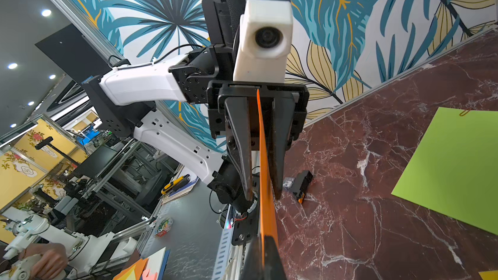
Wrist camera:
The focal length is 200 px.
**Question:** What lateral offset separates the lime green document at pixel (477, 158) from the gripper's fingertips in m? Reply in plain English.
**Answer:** 0.343 meters to the right to line up with the lime green document.

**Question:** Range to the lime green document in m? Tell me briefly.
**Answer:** 0.319 meters.

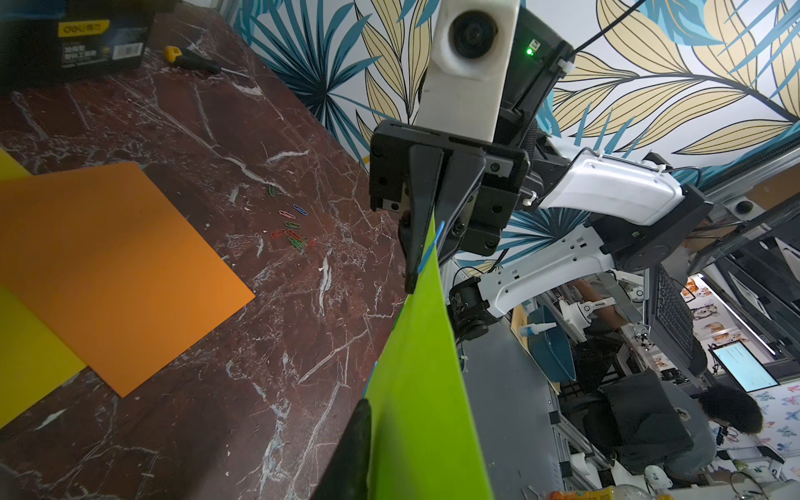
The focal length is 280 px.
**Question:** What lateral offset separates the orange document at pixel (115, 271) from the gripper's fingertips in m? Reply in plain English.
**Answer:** 0.282 meters to the left to line up with the orange document at pixel (115, 271).

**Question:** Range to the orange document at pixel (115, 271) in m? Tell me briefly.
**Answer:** 0.278 meters.

